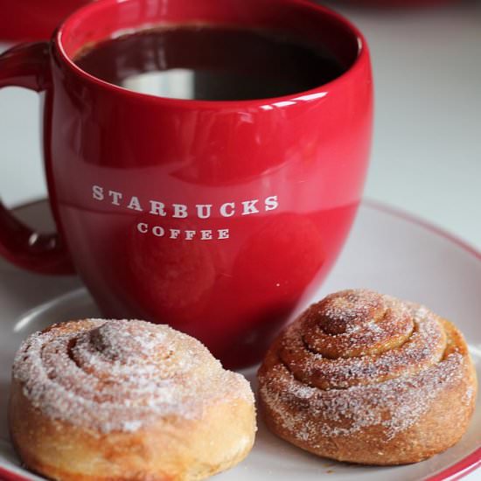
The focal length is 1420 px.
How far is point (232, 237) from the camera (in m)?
0.371
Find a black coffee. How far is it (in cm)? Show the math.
Pixel: (208, 62)
Edge pixels: (74, 59), (342, 67)
Size in pixels = sqrt((342 - 74)**2 + (67 - 59)**2) = 268 px
Actual size ~ 8.0 cm
Depth = focal length * actual size / size in pixels = 1420 * 8.0 / 268 = 42.4 cm
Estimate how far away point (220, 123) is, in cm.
35.9
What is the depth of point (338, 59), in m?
0.412
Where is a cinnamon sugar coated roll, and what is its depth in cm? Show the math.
Pixel: (368, 380)
Edge pixels: (258, 375), (475, 386)
Size in pixels = sqrt((475 - 258)**2 + (386 - 375)**2) = 217 px
Actual size ~ 5.5 cm
Depth = focal length * actual size / size in pixels = 1420 * 5.5 / 217 = 36.0 cm
